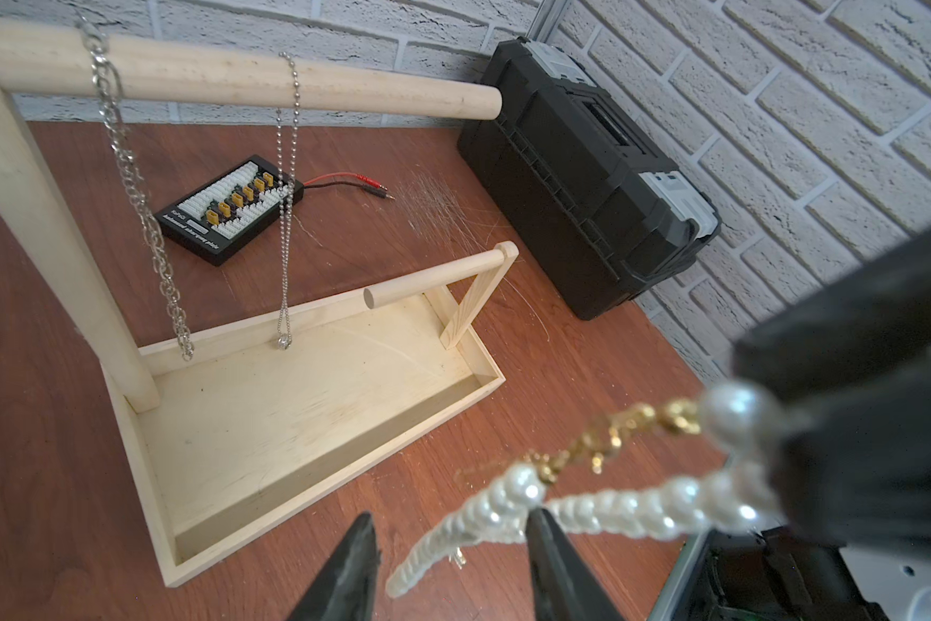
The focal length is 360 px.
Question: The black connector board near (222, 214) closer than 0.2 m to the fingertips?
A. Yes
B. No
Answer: B.

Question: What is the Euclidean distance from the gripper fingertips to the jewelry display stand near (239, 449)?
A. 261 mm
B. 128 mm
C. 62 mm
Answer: A.

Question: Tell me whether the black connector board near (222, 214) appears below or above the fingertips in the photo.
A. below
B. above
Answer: B.

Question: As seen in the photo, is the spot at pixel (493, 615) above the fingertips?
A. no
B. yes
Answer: A.

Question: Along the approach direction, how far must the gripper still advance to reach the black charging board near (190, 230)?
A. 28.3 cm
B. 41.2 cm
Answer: A.

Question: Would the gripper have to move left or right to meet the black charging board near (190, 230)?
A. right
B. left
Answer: B.

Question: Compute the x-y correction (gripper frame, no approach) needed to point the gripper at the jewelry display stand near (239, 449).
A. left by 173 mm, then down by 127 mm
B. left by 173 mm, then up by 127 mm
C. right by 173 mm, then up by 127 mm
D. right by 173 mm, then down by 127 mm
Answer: A.

